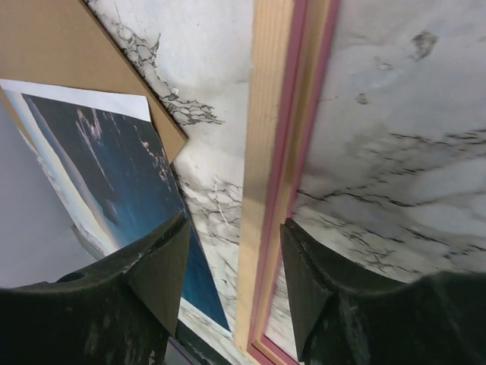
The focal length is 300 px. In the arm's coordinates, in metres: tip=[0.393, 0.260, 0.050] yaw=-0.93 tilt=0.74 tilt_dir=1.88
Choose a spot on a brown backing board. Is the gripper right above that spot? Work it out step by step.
Brown backing board: pixel (55, 43)
Going straight down, the gripper lands at: (253, 207)
Error right in the picture ≈ -0.220 m
Error up in the picture ≈ 0.054 m
Picture right, in the arm's axes = (cos(yaw), sin(yaw)) = (cos(-0.93), sin(-0.93)) = (0.598, -0.802)
Picture up, in the arm's axes = (-sin(yaw), cos(yaw)) = (0.802, 0.598)
Move = error right × picture right + error up × picture up = -0.220 × (0.598, -0.802) + 0.054 × (0.802, 0.598) = (-0.088, 0.209) m
New position = tip + move = (0.393, 0.260) + (-0.088, 0.209) = (0.305, 0.469) m
Length of the move = √((-0.088)² + 0.209²) = 0.227 m
Lined up (within 0.02 m)? 0.227 ≥ 0.02, so no
